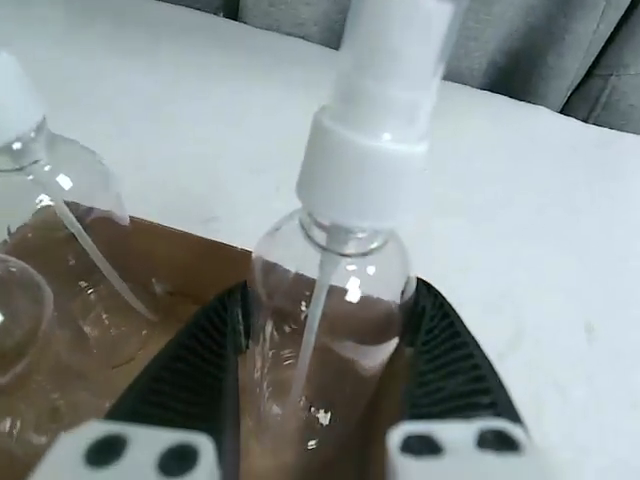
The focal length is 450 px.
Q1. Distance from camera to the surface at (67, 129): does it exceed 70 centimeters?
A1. no

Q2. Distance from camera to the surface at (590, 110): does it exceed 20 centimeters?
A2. yes

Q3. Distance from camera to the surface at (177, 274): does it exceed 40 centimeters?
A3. no

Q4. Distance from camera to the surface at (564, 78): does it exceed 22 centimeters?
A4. yes

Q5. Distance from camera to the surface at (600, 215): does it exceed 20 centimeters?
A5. yes

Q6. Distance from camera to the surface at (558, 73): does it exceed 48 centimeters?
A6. no

